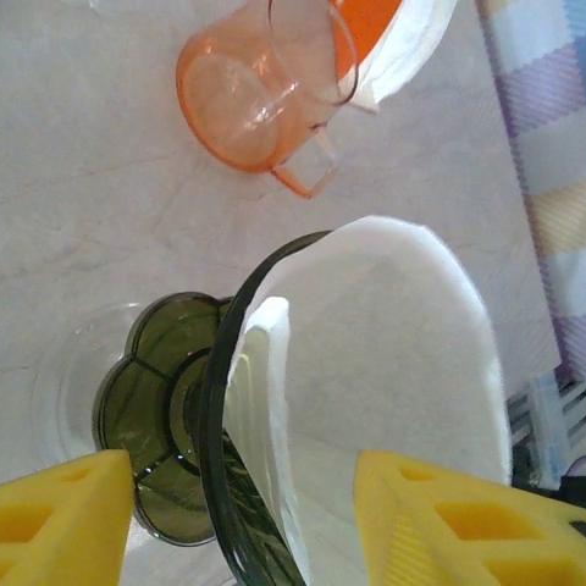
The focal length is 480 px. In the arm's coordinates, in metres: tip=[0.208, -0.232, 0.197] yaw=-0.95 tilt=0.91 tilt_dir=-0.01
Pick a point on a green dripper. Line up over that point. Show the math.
Green dripper: at (149, 415)
Where the gripper would land: (218, 471)
Offset right in the image ~ 0.019 m, ignoring height (the point only appears left of the landing spot because of the viewpoint)
Offset up in the image ~ 0.011 m
Image right, in the arm's axes = (cos(yaw), sin(yaw)) = (cos(-0.95), sin(-0.95)) = (0.582, -0.813)
Image up, in the arm's axes = (-sin(yaw), cos(yaw)) = (0.813, 0.582)
Move = offset right * image right + offset up * image up = 0.019 * (0.582, -0.813) + 0.011 * (0.813, 0.582) = (0.020, -0.009) m
New position = tip + move = (0.208, -0.232) + (0.020, -0.009) = (0.228, -0.241) m
Distance to move = sqrt(0.020**2 + (-0.009)**2) = 0.022 m
Already lined up (within 0.02 m)? 0.022 >= 0.02, so no
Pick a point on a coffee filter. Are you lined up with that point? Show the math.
Coffee filter: at (381, 354)
Where the gripper would land: (218, 471)
Offset right in the image ~ 0.068 m
Offset up in the image ~ 0.029 m
Image right, in the arm's axes = (cos(yaw), sin(yaw)) = (cos(-0.95), sin(-0.95)) = (0.582, -0.813)
Image up, in the arm's axes = (-sin(yaw), cos(yaw)) = (0.813, 0.582)
Move = offset right * image right + offset up * image up = 0.068 * (0.582, -0.813) + 0.029 * (0.813, 0.582) = (0.063, -0.038) m
New position = tip + move = (0.208, -0.232) + (0.063, -0.038) = (0.271, -0.270) m
Distance to move = sqrt(0.063**2 + (-0.038)**2) = 0.074 m
Lined up (within 0.02 m)? 0.074 >= 0.02, so no
